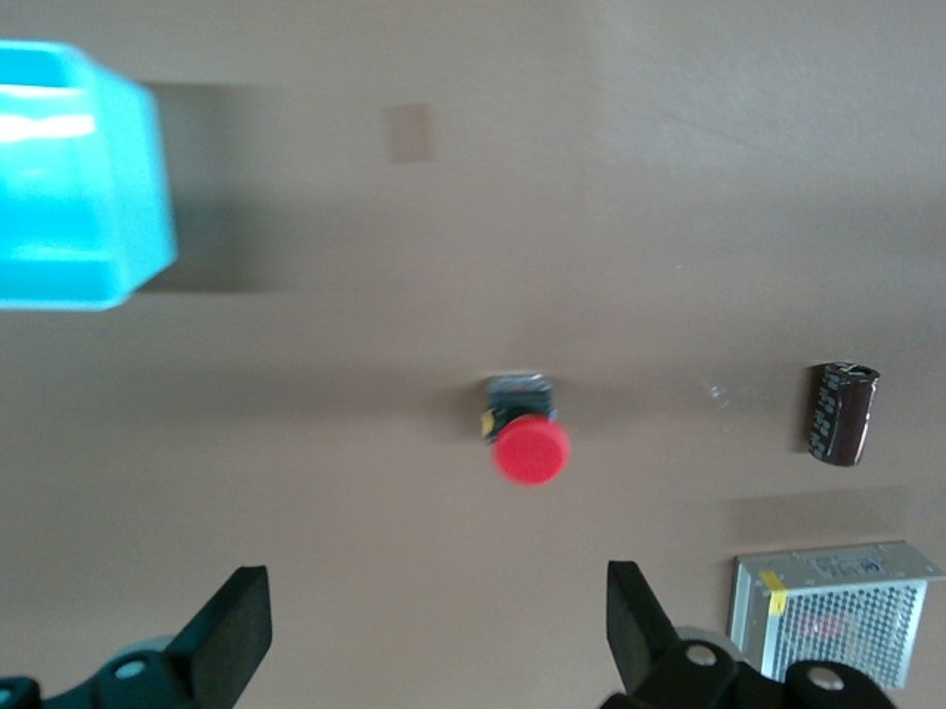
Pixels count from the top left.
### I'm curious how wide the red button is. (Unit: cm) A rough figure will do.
4 centimetres.

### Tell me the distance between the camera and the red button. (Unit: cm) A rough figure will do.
29 centimetres.

